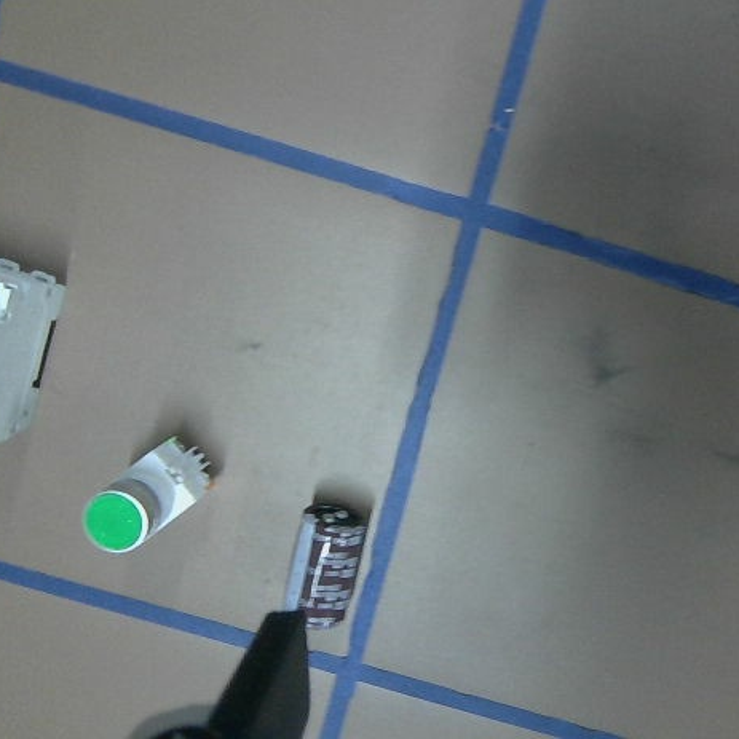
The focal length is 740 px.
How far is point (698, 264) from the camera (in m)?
0.358
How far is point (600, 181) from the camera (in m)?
0.353
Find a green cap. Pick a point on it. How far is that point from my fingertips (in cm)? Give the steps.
Where the fingertips would meet: pixel (525, 623), depth ≈ 16.0 cm
Green cap: pixel (115, 516), depth ≈ 32.6 cm
Forward = object depth - fingertip depth = 32.6 - 16.0 = 16.6 cm
Right of the fingertips ≈ -16.9 cm
Down from the fingertips ≈ 1.3 cm
Total distance = sqrt(forward^2 + right^2 + down^2) = sqrt(16.6^2 + (-16.9)^2 + 1.3^2) = 23.7 cm
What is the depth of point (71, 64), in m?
0.348
